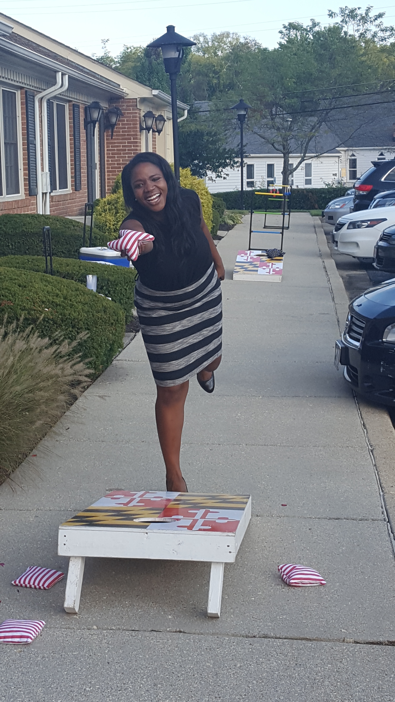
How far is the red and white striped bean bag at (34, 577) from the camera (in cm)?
346.5
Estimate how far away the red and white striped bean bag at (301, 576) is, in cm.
346.3
